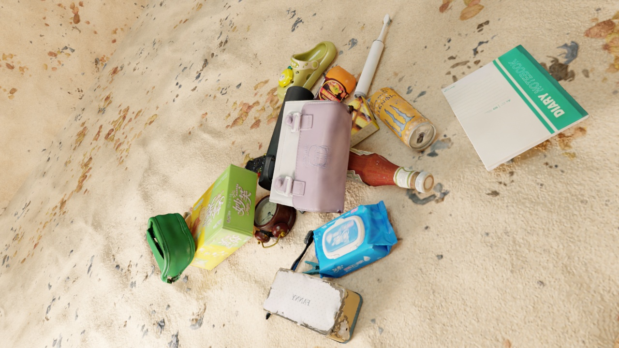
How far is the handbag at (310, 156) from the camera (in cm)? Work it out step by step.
Edge pixels: (317, 100), (305, 211)
True size across the view ≈ 20.5 cm
Apparent size = sqrt((317 - 305)^2 + (211 - 100)^2) = 112 px
Focal length ≈ 440 px
Distance from the camera = focal length * true size / apparent size = 440 * 20.5 / 112 = 80.5 cm
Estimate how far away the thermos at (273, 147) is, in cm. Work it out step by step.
Edge pixels: (304, 88), (259, 185)
True size across the view ≈ 24.0 cm
Apparent size = sqrt((304 - 259)^2 + (185 - 88)^2) = 107 px
Distance from the camera = focal length * true size / apparent size = 440 * 24.0 / 107 = 98.7 cm
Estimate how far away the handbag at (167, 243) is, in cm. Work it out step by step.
Edge pixels: (151, 217), (175, 281)
True size across the view ≈ 14.9 cm
Apparent size = sqrt((175 - 151)^2 + (281 - 217)^2) = 68 px
Distance from the camera = focal length * true size / apparent size = 440 * 14.9 / 68 = 96.4 cm
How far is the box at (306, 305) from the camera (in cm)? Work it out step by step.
Edge pixels: (270, 285), (356, 320)
True size across the view ≈ 15.8 cm
Apparent size = sqrt((356 - 270)^2 + (320 - 285)^2) = 93 px
Distance from the camera = focal length * true size / apparent size = 440 * 15.8 / 93 = 74.8 cm
